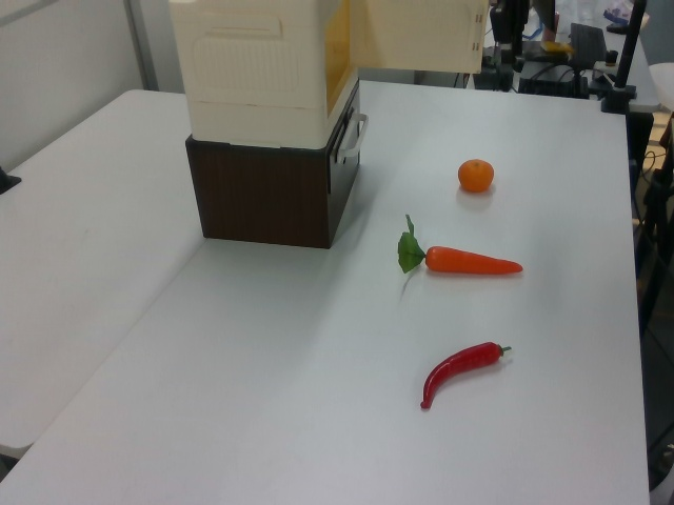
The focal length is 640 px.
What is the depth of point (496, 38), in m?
1.034
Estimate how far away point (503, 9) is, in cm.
99.2
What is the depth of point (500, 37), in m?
1.033
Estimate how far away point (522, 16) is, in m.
1.062
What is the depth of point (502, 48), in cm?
105.9
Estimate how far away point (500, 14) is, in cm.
99.6
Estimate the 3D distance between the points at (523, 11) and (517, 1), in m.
0.041
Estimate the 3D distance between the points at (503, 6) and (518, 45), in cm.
11.1
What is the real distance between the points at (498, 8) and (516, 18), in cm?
4.6
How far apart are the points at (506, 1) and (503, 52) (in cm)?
8.3
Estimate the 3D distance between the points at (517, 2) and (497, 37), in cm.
5.9
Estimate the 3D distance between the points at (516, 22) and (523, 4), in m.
0.044
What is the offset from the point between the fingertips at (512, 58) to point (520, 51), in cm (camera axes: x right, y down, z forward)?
1.6, -1.5, 0.7
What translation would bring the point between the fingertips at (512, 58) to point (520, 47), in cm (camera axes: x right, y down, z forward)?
1.6, -1.9, 0.4
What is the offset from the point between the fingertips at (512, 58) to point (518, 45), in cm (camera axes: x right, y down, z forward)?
1.2, -2.3, 0.4
